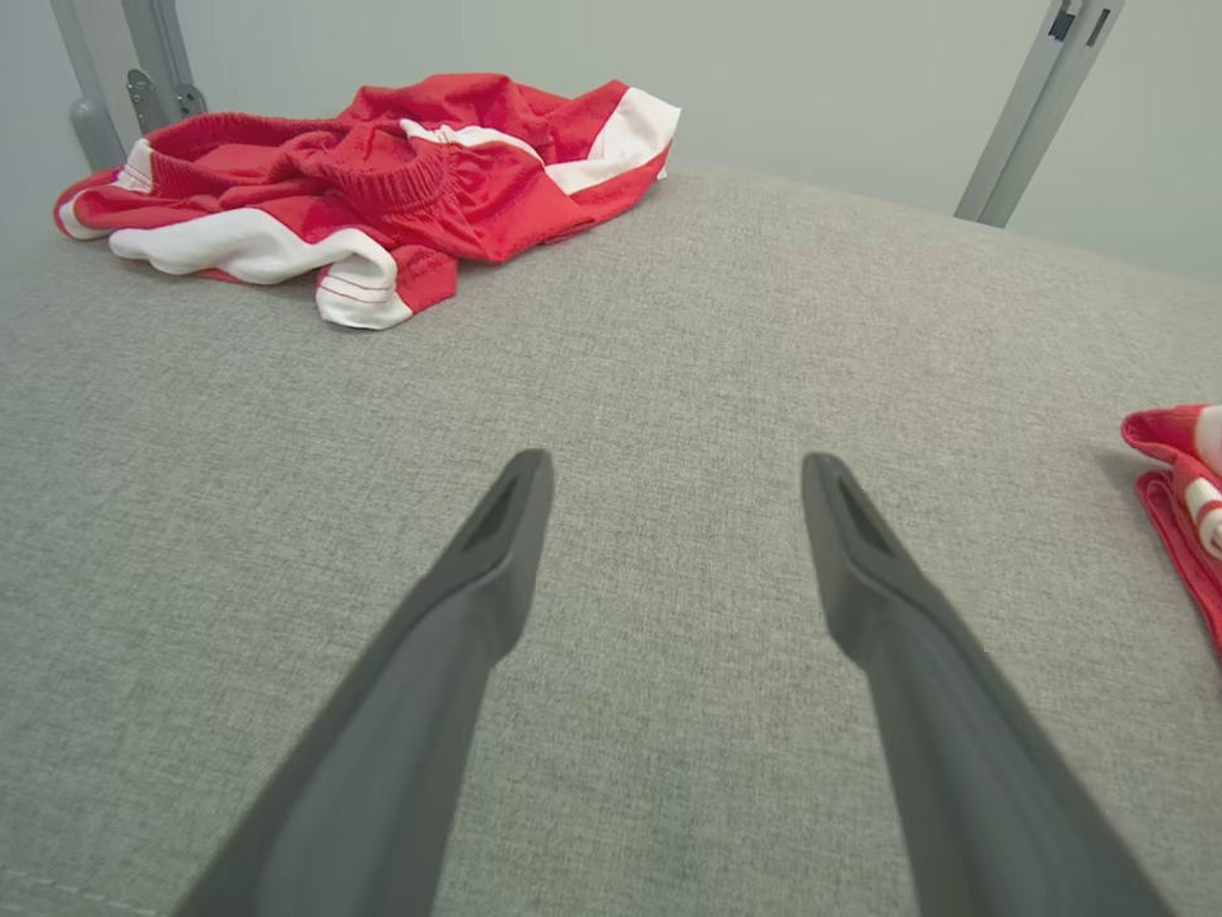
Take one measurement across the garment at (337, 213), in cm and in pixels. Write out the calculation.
True span ≈ 26.6 cm
Endpoints: (113, 251), (666, 158)
Span in pixels = √((666 - 113)² + (251 - 158)²) = 561 px
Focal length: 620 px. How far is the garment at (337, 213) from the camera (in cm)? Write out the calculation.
Depth = focal length × true span / span in pixels = 620 × 26.6 / 561 = 29.4 cm
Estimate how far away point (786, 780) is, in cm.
15.9
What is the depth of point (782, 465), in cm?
22.2
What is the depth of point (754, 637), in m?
0.180
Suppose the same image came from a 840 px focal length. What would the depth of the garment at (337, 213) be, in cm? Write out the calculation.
Depth = focal length × true span / span in pixels = 840 × 26.6 / 561 = 39.8 cm
